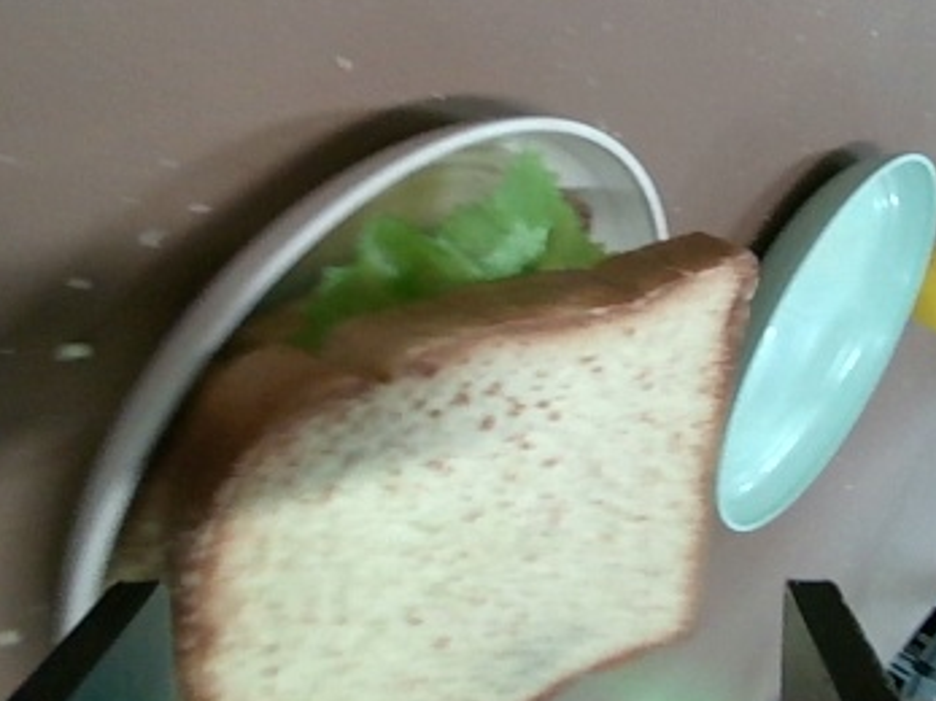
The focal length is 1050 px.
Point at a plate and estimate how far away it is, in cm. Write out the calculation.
Position in the image: (845, 265)
Endpoints: (729, 524), (894, 160)
Apparent size = sqrt((894 - 729)^2 + (524 - 160)^2) = 400 px
True size: about 19.6 cm
Depth = focal length * true size / apparent size = 1050 * 19.6 / 400 = 51.5 cm
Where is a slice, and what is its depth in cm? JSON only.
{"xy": [443, 513], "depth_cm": 21.3}
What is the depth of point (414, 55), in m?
0.249
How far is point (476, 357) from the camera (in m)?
0.202
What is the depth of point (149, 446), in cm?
20.0
